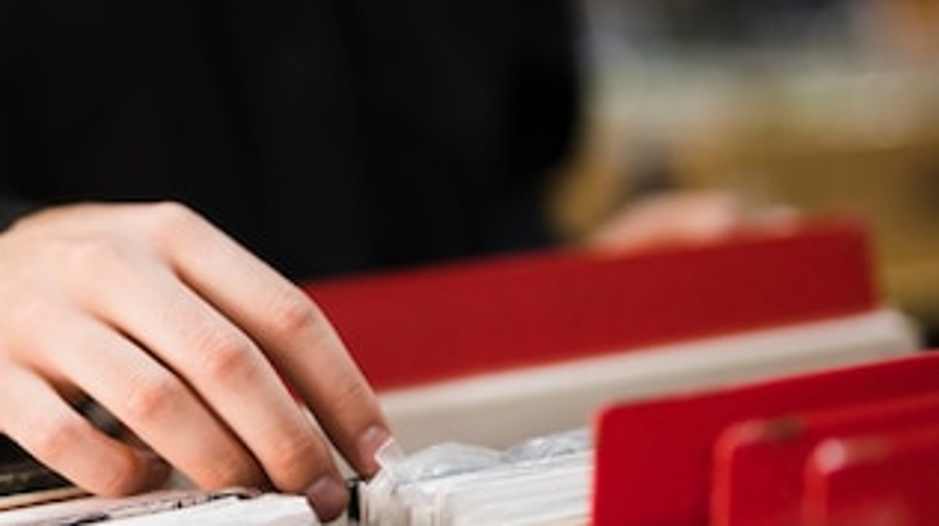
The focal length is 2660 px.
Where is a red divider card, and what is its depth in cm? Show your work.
Pixel: (595, 298)
Opposite edges: (340, 328), (869, 268)
Span in the image = √((869 − 340)² + (328 − 268)²) = 532 px
Actual span ≈ 23.0 cm
Depth = focal length × actual span / span in the image = 2660 × 23.0 / 532 = 115.0 cm
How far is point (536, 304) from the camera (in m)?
1.139
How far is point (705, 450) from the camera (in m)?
0.884
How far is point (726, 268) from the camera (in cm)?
116.5
